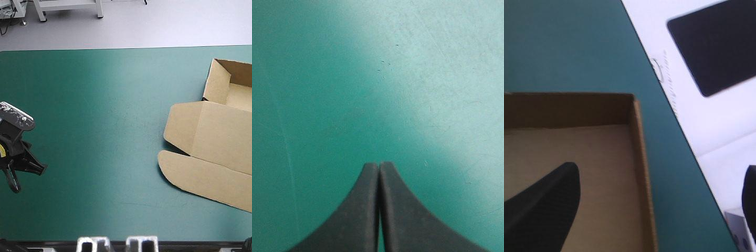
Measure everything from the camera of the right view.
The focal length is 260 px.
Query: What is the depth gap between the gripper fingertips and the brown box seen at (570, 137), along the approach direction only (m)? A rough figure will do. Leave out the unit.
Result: 0.20
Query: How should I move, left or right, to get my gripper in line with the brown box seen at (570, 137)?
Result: left
